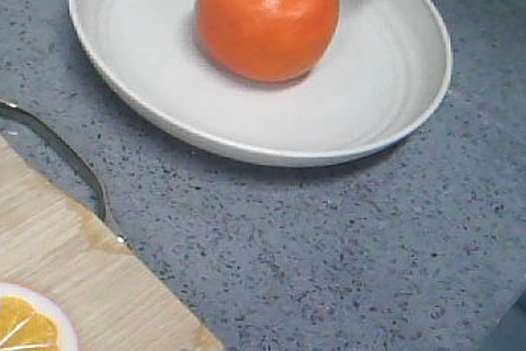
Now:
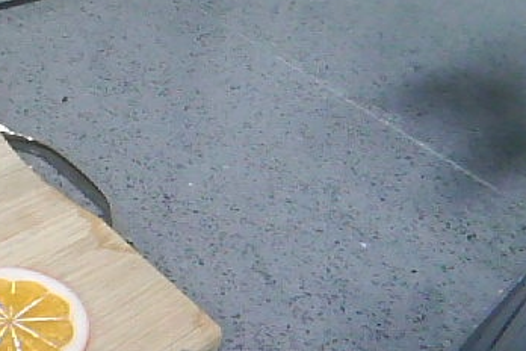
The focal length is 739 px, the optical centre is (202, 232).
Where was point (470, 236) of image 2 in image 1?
[498, 208]
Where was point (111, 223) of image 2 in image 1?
[103, 211]
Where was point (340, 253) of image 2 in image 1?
[355, 235]
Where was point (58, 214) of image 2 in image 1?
[44, 207]
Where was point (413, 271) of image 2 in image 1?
[433, 255]
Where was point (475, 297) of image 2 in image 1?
[499, 284]
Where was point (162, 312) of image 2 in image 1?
[159, 328]
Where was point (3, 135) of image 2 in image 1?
out of view
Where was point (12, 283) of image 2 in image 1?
out of view
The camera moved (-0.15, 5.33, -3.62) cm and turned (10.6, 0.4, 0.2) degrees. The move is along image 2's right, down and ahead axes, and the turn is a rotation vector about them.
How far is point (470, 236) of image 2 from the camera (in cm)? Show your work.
Match in image 1: (498, 208)
Lens distortion: small
Without the rotation = (498, 208) rotated by (-10.6, -0.4, -0.2) degrees = (495, 344)
Shift in y = 344 - 236 = 108 px
Pixels from centre = 344 - 232 = 112 px
Depth = (focal length * move down - pixels from centre * move ahead) / shift = (739 * 5.33 - 112 * (-3.62)) / 108 = (3938.87 - (-405.44)) / 108 = 4344.31 / 108 = 40.2 cm
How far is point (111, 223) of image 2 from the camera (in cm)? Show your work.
Match in image 1: (103, 211)
Lens distortion: small
Without the rotation = (103, 211) rotated by (-10.6, -0.4, -0.2) degrees = (97, 349)
Shift in y = 349 - 223 = 126 px
Pixels from centre = 349 - 232 = 117 px
Depth = (focal length * move down - pixels from centre * move ahead) / shift = (739 * 5.33 - 117 * (-3.62)) / 126 = (3938.87 - (-423.54)) / 126 = 4362.41 / 126 = 34.6 cm
